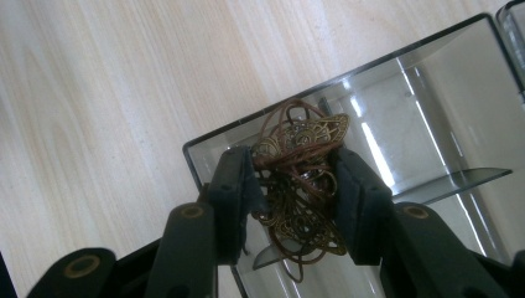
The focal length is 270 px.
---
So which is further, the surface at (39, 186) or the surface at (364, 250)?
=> The surface at (39, 186)
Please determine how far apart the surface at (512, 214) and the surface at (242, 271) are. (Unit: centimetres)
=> Around 14.2 cm
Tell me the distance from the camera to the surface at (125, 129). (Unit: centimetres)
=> Around 15.7 cm
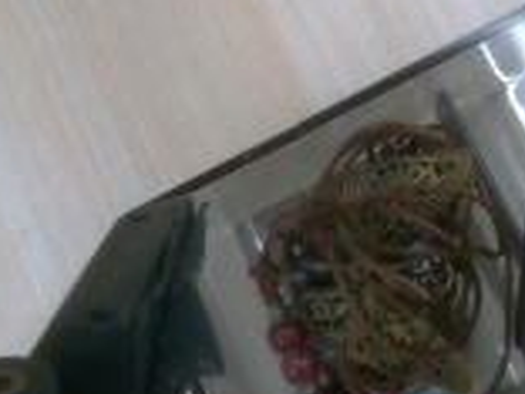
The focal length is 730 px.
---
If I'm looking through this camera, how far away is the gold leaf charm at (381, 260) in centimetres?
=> Around 14.2 cm
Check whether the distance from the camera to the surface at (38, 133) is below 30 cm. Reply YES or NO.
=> YES
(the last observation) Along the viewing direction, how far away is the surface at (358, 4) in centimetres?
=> Around 16.5 cm
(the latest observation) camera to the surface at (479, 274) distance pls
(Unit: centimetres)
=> Around 14.1 cm
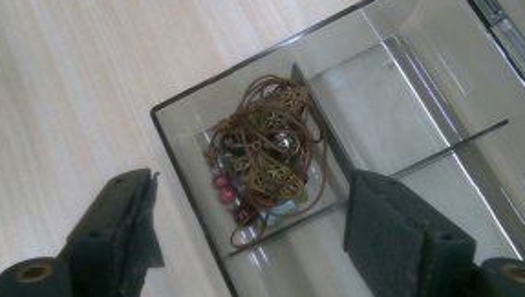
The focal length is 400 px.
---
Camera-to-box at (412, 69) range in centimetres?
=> Around 19.4 cm
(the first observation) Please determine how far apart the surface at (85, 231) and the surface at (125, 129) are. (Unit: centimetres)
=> Around 6.7 cm
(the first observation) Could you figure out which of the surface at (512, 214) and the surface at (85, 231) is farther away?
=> The surface at (85, 231)
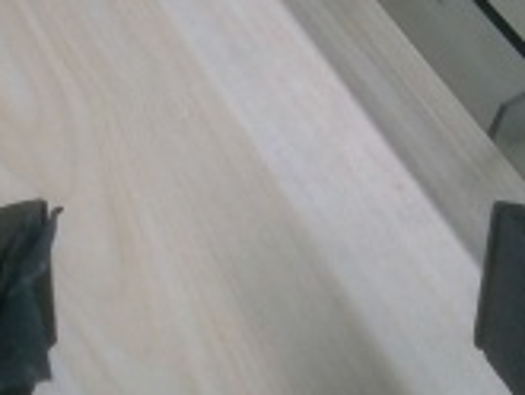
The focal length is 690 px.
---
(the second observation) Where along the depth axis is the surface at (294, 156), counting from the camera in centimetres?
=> Around 13.1 cm
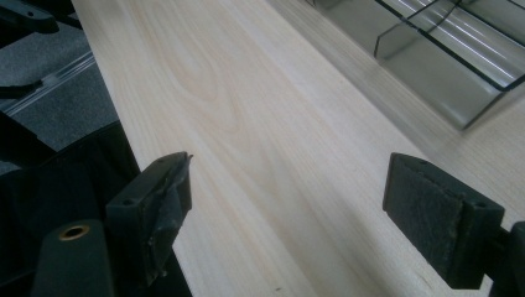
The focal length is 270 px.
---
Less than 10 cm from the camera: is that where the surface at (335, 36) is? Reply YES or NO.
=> NO
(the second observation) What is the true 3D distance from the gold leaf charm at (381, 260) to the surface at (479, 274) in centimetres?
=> Around 1.9 cm
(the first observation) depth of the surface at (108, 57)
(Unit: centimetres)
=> Around 15.7 cm
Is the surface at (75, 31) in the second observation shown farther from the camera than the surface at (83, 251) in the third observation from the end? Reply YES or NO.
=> YES
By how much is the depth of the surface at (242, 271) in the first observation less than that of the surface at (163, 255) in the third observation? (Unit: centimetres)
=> 3.1 cm
